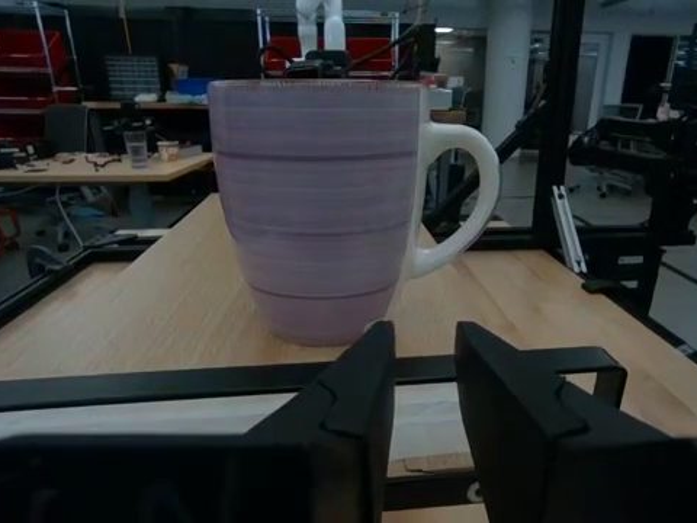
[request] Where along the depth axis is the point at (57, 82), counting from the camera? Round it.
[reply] 394 cm
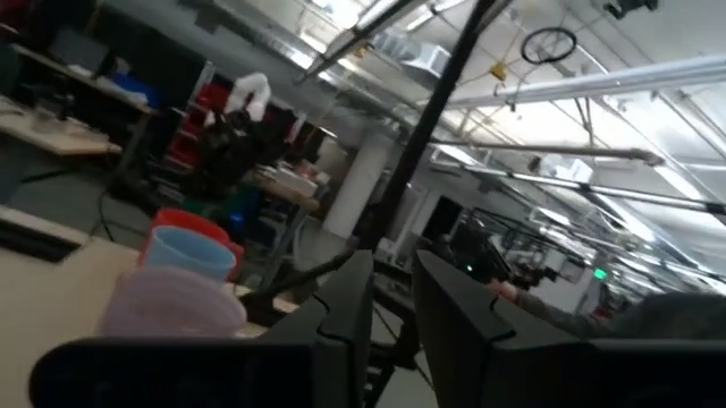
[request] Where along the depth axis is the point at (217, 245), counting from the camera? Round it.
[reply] 39 cm
